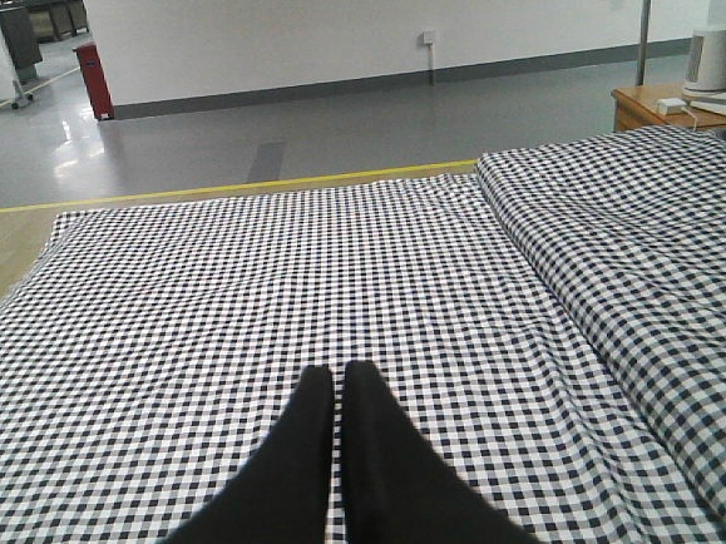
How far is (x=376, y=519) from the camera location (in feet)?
0.231

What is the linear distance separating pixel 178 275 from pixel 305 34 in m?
3.491

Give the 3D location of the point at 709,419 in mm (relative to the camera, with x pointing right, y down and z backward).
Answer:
(334, 142, -623)

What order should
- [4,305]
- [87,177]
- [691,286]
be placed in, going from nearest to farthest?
[691,286]
[4,305]
[87,177]

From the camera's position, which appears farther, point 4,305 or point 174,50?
point 174,50

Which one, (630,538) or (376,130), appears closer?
(630,538)

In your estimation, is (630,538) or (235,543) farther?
(630,538)

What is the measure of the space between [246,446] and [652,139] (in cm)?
102.6

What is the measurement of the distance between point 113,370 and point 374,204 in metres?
0.674

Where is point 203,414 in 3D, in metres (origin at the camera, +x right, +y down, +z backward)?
(-0.200, 0.179, -0.780)

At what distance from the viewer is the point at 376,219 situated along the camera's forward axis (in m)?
1.275

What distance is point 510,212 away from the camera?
45.66 inches

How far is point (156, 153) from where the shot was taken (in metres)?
3.613

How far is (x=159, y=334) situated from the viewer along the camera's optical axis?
0.952m

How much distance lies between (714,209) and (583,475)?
0.563 metres

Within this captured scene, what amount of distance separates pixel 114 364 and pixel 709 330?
2.526 ft

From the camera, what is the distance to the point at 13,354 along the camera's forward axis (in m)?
0.926

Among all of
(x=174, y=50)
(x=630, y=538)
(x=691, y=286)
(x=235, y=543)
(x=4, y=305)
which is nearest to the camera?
(x=235, y=543)

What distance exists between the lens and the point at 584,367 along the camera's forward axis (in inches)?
31.56

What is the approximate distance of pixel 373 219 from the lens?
127.7 centimetres

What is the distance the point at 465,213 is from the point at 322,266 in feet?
1.088

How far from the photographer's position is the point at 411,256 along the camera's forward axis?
1.119 m

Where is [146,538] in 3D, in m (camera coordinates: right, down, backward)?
(-0.215, 0.264, -0.620)
